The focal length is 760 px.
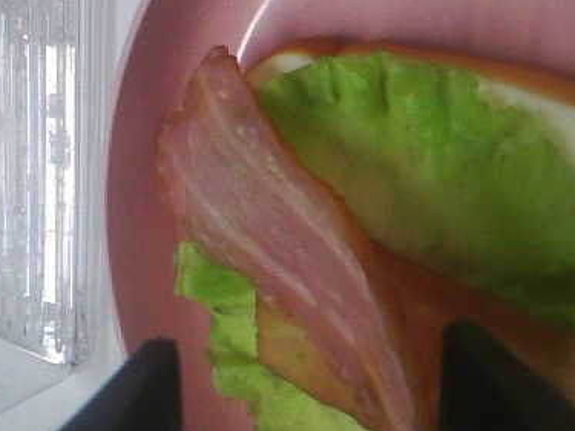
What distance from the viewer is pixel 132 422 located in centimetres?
9.5

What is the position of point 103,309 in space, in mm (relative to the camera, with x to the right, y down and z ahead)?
(-67, 34, 284)

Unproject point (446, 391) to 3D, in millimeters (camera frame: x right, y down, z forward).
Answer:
(24, 27, 118)

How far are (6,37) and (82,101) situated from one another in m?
0.049

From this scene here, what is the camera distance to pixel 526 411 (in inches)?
3.57

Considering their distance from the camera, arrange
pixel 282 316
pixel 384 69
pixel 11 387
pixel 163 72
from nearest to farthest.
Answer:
pixel 384 69, pixel 282 316, pixel 163 72, pixel 11 387

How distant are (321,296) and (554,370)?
4.5cm

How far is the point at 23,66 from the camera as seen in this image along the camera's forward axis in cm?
29.1

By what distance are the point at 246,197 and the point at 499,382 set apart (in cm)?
6.7

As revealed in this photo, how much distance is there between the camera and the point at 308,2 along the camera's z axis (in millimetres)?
199

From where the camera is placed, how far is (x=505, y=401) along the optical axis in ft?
0.306

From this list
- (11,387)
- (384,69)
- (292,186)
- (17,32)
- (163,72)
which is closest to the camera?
(292,186)

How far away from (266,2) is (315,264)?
0.093 metres

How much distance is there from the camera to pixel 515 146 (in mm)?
153

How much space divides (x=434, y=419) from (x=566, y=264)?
44 mm

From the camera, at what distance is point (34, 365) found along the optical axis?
0.312 meters

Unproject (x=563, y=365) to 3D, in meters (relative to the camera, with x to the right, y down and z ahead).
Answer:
(0.051, 0.028, 0.143)

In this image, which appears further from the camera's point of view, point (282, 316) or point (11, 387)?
point (11, 387)

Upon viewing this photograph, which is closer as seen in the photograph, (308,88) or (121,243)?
(308,88)

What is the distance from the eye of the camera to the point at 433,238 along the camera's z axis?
0.166 m

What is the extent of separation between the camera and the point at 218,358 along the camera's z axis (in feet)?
0.696

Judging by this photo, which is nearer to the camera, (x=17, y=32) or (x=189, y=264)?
(x=189, y=264)
